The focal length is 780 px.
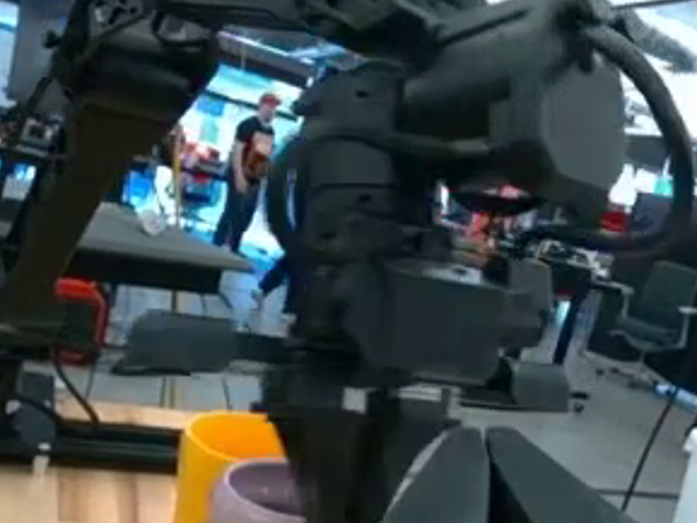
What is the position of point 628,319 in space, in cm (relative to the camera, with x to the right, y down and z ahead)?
(180.2, 37.2, 485.7)

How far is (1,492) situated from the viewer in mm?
653

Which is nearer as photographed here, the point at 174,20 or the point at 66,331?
the point at 174,20

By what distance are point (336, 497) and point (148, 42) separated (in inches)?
12.74

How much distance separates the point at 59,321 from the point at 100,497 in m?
0.158

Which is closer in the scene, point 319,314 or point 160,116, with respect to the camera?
point 319,314

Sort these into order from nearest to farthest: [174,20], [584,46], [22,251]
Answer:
1. [584,46]
2. [174,20]
3. [22,251]

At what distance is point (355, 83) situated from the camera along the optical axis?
0.329m

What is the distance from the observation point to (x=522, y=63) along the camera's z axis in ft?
0.925

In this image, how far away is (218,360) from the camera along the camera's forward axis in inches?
12.22

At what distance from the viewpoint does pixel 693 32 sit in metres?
4.774

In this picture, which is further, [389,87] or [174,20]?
[174,20]

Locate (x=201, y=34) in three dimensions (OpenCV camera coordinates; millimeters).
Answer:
(-89, -139, 502)

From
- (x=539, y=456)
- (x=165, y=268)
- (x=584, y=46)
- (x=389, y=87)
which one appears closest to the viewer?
(x=539, y=456)

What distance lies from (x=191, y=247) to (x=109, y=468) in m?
0.584

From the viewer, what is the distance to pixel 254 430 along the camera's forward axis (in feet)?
1.742

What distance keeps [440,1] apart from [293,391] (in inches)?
7.05

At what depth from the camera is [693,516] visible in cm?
246.4

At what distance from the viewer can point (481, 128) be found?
0.965ft

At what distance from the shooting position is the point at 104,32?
0.503 m

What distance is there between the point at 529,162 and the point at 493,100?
0.032m

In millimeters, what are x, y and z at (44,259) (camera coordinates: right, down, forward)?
(-236, 0, 634)

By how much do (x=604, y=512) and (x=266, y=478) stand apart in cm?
38.6
